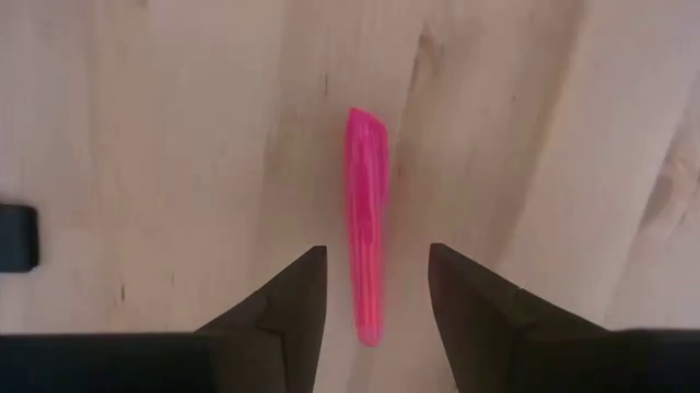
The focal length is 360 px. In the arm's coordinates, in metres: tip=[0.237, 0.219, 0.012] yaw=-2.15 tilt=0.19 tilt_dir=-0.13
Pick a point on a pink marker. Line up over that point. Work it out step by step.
Pink marker: at (366, 218)
Going straight down, the gripper lands at: (380, 241)
Offset right in the picture: about -0.005 m
Offset up in the picture: about 0.008 m
Picture right, in the arm's axes = (cos(yaw), sin(yaw)) = (cos(-2.15), sin(-2.15)) = (-0.547, -0.837)
Picture up, in the arm's axes = (-sin(yaw), cos(yaw)) = (0.837, -0.547)
Move = offset right * picture right + offset up * picture up = -0.005 * (-0.547, -0.837) + 0.008 * (0.837, -0.547) = (0.009, 0.000) m
Goal = tip + move = (0.237, 0.219) + (0.009, 0.000) = (0.246, 0.219) m
Distance to move = sqrt(0.009^2 + 0.000^2) = 0.009 m
Lined up to begin with (within 0.02 m)? 0.009 < 0.02, so yes
